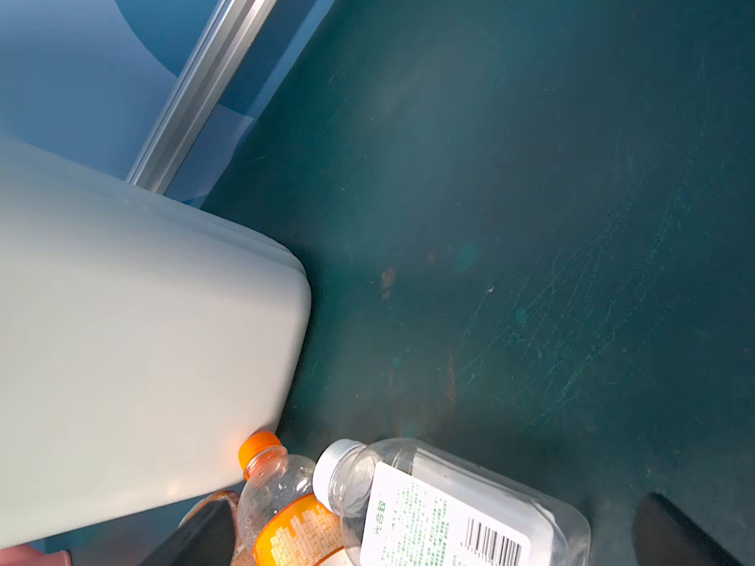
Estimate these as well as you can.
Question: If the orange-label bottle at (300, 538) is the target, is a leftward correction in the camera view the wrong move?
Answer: No.

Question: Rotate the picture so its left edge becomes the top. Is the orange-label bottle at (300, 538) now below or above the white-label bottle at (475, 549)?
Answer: Above.

